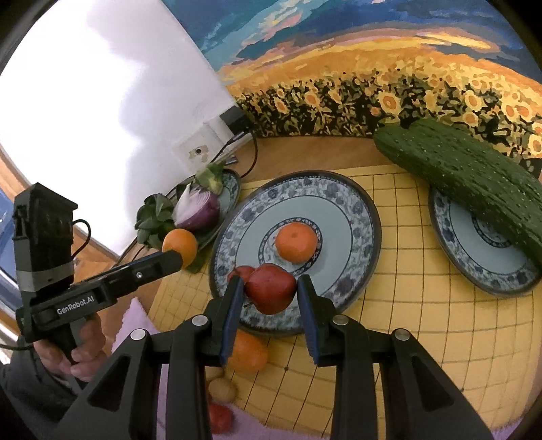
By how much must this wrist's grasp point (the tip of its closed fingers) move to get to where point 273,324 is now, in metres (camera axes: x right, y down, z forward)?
(0.001, 0.042, 0.025)

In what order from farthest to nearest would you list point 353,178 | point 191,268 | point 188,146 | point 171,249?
point 188,146, point 191,268, point 353,178, point 171,249

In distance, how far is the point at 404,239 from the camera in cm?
15.0

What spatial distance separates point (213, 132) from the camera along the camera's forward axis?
378 mm

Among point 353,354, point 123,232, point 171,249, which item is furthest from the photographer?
point 123,232

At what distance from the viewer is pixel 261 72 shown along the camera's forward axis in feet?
0.820

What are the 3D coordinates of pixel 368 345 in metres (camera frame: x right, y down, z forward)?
(0.035, 0.043, 0.060)

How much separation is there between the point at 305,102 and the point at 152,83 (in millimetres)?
282

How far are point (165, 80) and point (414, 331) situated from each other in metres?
0.485

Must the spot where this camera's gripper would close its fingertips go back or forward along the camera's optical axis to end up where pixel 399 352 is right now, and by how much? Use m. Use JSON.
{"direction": "back", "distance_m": 0.075}

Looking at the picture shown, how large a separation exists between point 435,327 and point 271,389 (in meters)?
0.134

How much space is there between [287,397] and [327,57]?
0.339m

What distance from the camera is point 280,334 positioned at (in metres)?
0.140

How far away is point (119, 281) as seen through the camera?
113mm

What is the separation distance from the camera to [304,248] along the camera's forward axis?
0.165 metres

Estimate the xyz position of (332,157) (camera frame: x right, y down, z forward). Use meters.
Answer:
(0.081, -0.092, 0.259)

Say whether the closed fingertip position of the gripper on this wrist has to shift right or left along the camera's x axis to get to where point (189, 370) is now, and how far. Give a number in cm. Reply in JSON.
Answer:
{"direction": "left", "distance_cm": 2.7}

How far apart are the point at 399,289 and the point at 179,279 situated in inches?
10.39

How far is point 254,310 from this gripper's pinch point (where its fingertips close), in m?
0.061

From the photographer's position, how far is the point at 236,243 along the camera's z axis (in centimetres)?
23.6

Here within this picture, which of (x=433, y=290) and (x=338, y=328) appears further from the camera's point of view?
(x=433, y=290)

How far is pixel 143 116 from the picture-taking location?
30.5cm

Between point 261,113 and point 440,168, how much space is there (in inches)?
12.11

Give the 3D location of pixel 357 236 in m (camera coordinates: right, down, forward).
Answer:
(0.073, 0.008, 0.167)

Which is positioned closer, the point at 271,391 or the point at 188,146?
the point at 271,391

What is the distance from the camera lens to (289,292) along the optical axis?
0.374ft

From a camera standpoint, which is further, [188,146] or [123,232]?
[123,232]
